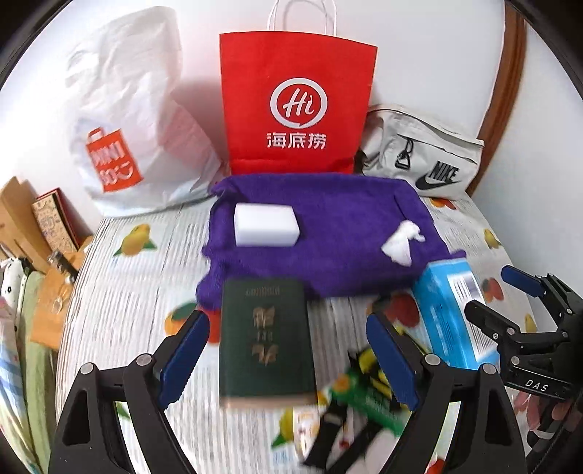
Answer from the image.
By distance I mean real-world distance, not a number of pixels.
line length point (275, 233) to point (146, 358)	23.1 centimetres
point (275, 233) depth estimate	28.3 centimetres
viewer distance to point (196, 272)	27.6 centimetres
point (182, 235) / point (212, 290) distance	13.4 centimetres
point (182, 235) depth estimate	31.1 centimetres
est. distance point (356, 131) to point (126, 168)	35.6 centimetres
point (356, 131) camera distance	32.1 centimetres
